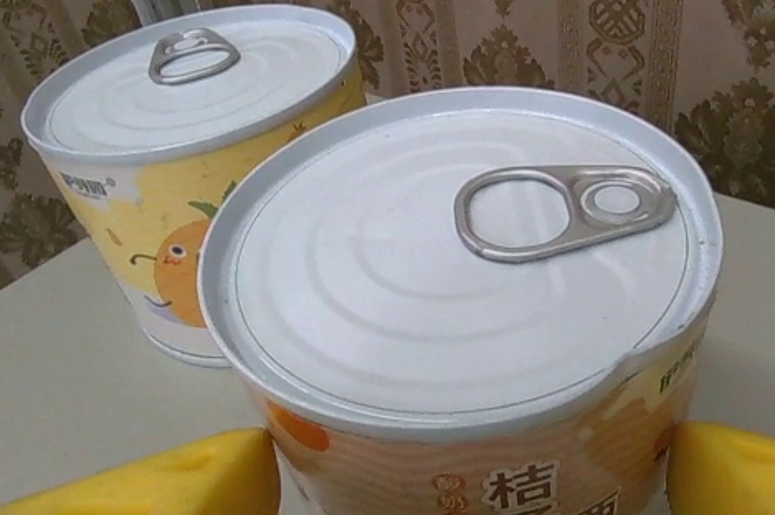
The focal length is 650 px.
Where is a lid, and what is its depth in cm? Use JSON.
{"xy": [194, 83], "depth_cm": 14.9}
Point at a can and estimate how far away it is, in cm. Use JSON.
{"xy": [458, 286], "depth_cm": 8.4}
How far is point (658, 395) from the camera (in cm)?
7.8
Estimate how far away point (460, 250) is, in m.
0.090
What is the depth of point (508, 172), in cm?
10.1
